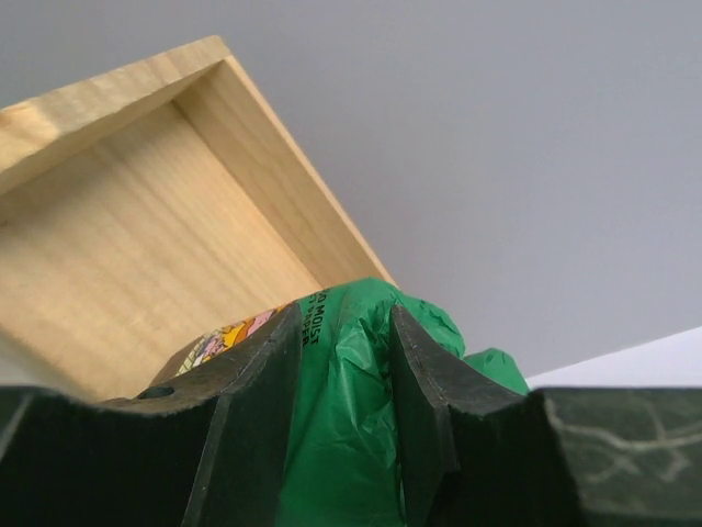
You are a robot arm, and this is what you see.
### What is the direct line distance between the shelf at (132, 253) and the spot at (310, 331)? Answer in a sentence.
The real-world distance between the shelf at (132, 253) and the spot at (310, 331) is approximately 12.0 centimetres.

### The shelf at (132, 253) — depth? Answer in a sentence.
The shelf at (132, 253) sits 21.1 centimetres from the camera.

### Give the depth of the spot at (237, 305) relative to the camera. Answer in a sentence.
The range from the camera to the spot at (237, 305) is 26.3 centimetres.

